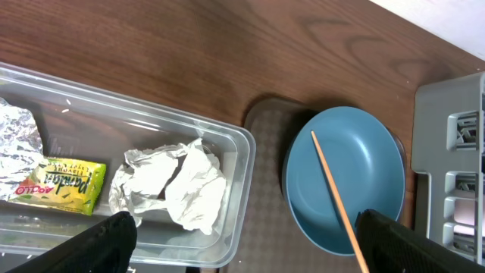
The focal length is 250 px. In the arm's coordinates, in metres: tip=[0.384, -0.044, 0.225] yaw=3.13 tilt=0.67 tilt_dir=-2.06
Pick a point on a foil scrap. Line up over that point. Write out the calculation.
Foil scrap: at (18, 144)
Spot straight below the gripper: (182, 186)
Offset right in the picture ≈ -0.162 m
Offset up in the picture ≈ 0.042 m
Picture right, in the arm's axes = (cos(yaw), sin(yaw)) = (cos(3.13), sin(3.13)) = (-1.000, 0.012)
Picture up, in the arm's axes = (-sin(yaw), cos(yaw)) = (-0.012, -1.000)
Move = offset right × picture right + offset up × picture up = -0.162 × (-1.000, 0.012) + 0.042 × (-0.012, -1.000) = (0.161, -0.044) m
New position = tip + move = (0.384, -0.044) + (0.161, -0.044) = (0.545, -0.088) m
Length of the move = √(0.161² + (-0.044)²) = 0.167 m
Lined up before the move (within 0.02 m)? 0.167 ≥ 0.02, so no
